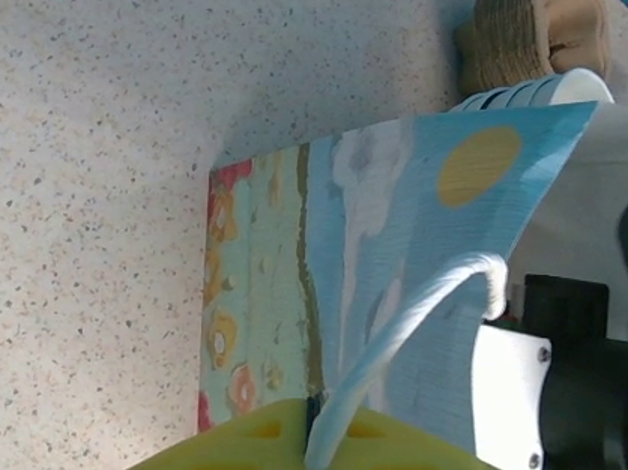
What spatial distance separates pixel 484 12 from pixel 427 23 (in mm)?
53

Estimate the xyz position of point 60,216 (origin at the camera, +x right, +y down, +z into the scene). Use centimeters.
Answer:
(-14.2, -1.0, 32.6)

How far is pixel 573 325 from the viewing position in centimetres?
24.9

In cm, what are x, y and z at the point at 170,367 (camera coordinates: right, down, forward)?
(-8.9, 8.1, 36.2)

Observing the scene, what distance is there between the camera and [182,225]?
369 millimetres

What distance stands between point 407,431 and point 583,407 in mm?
165

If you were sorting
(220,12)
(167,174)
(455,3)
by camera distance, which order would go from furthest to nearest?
(455,3) → (220,12) → (167,174)

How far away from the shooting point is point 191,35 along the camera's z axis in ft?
1.231

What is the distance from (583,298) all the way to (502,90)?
15.4 cm

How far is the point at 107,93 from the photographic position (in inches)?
13.47

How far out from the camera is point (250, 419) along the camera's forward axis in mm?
81

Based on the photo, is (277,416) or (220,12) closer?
(277,416)

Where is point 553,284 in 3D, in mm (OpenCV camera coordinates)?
(99, 20, 242)

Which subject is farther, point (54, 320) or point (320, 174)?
point (54, 320)

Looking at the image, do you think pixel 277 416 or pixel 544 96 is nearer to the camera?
pixel 277 416

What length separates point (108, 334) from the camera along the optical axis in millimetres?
340

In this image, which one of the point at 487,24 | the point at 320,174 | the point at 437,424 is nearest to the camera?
the point at 437,424

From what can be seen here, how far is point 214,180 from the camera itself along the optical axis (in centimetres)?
37.3

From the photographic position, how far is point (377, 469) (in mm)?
70

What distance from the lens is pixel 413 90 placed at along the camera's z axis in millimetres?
495

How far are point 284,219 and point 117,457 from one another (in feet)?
0.591

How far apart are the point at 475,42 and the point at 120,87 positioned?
29.8 cm

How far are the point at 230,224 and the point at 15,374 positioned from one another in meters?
0.140
